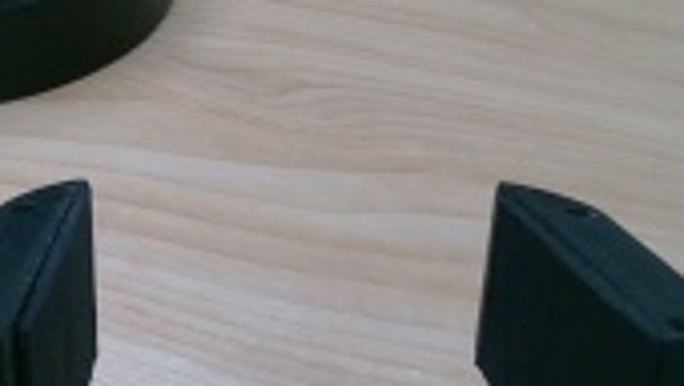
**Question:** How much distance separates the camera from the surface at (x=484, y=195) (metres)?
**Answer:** 0.237 metres.

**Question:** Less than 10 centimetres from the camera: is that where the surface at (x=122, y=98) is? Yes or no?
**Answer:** No.

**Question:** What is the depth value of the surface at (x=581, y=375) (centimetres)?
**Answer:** 8.6 centimetres.

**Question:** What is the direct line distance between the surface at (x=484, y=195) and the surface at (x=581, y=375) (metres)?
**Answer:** 0.152 metres.

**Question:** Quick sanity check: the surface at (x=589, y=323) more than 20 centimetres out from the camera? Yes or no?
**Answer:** No.

